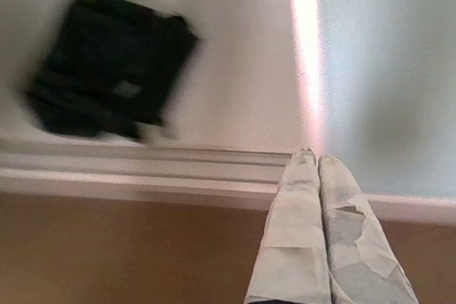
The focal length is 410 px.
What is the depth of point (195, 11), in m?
1.07
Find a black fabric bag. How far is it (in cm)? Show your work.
Location: (104, 79)
Endpoints: (51, 47), (168, 95)
Size in pixels = √((168 − 51)² + (95 − 47)²) = 126 px
True size ≈ 28.9 cm
Distance = focal length × true size ÷ size in pixels = 410 × 28.9 ÷ 126 = 94.0 cm
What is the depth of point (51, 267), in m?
0.90
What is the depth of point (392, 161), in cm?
69.4
